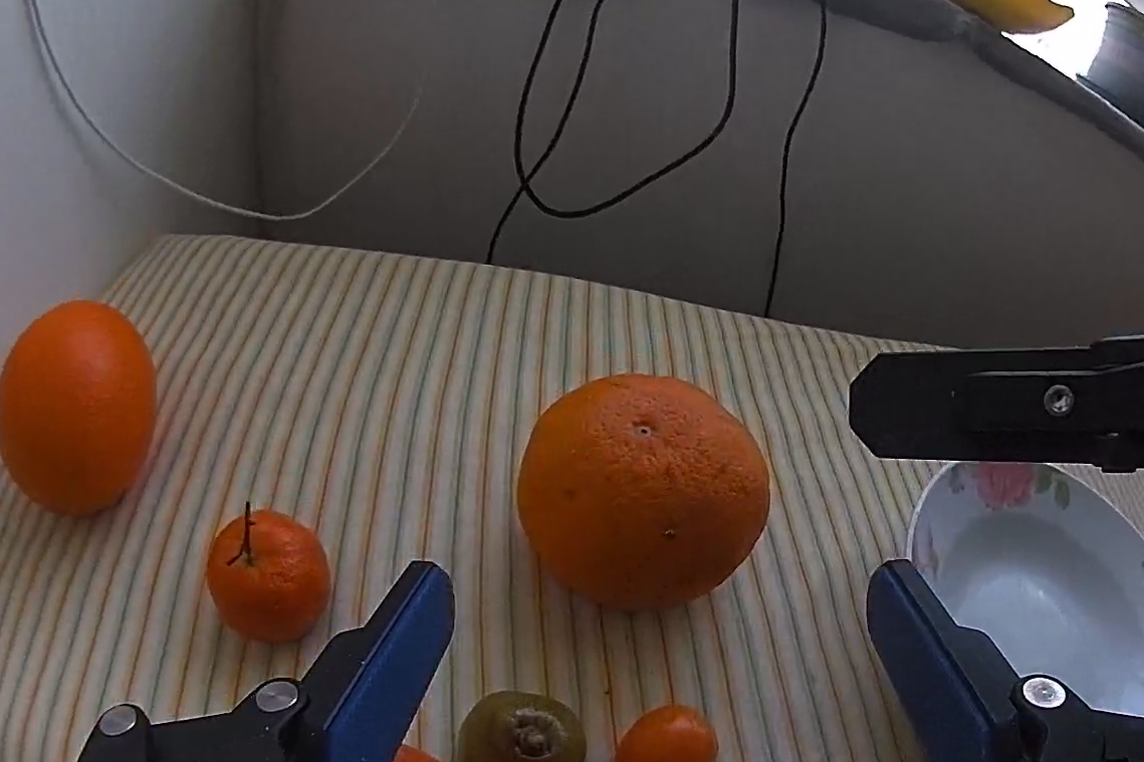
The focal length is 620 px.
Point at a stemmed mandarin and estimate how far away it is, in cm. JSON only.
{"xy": [268, 575], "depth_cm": 13.3}
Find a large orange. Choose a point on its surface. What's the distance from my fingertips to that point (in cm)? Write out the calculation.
Where the fingertips would meet: pixel (660, 562), depth ≈ 13.1 cm
Large orange: pixel (642, 490), depth ≈ 16.0 cm
Forward = object depth − fingertip depth = 16.0 − 13.1 = 2.9 cm
Right of the fingertips ≈ -0.5 cm
Down from the fingertips ≈ -1.2 cm
Total distance = √(forward² + right² + down²) = √(2.9² + (-0.5)² + (-1.2)²) = 3.2 cm
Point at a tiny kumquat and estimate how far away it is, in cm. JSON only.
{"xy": [665, 751], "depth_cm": 14.0}
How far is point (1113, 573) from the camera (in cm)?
22.6
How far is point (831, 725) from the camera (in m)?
0.173
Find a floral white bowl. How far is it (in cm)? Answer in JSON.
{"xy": [1052, 623], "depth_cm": 21.6}
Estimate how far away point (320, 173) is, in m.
0.365
